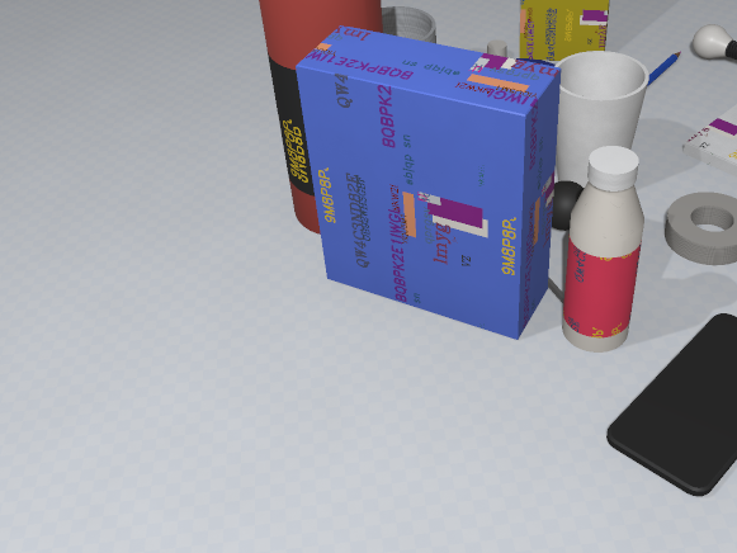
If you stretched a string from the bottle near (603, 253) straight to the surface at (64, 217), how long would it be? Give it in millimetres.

477

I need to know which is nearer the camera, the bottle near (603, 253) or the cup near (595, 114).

bottle

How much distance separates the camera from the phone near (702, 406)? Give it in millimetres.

620

